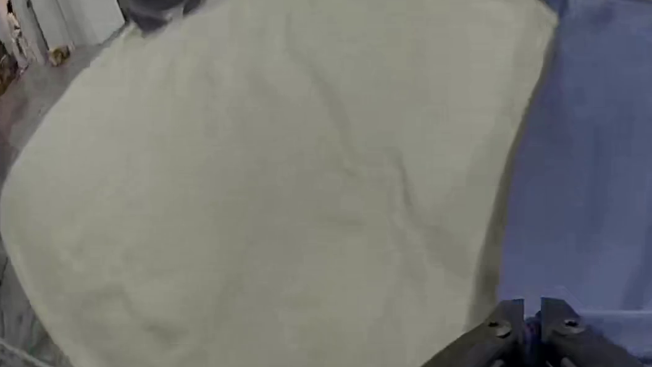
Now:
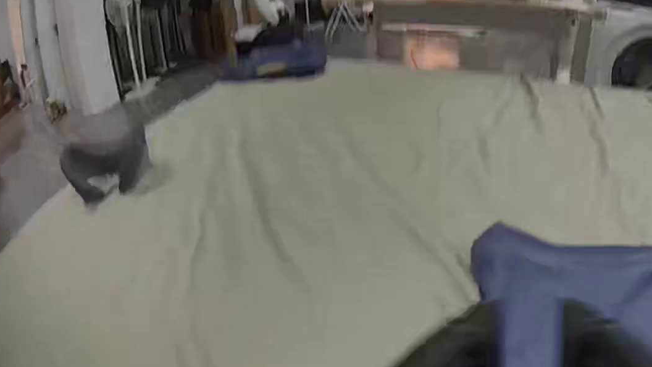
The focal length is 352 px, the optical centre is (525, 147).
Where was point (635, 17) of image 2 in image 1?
out of view
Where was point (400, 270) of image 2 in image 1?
[483, 5]
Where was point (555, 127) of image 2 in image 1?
out of view
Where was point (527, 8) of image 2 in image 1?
out of view
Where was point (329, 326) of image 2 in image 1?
[430, 34]
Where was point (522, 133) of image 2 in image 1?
out of view
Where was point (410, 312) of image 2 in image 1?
[498, 24]
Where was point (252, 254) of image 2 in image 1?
[344, 9]
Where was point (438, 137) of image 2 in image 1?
out of view
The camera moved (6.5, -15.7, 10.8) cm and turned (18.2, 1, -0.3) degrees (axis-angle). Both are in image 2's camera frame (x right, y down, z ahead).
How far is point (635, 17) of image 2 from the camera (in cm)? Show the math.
Same point in image 1: out of view, so can't triangulate
Depth: about 130.4 cm
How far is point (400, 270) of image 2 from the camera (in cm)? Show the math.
Same point in image 1: (483, 5)
Lens distortion: too large to triangulate
Depth: about 31.3 cm
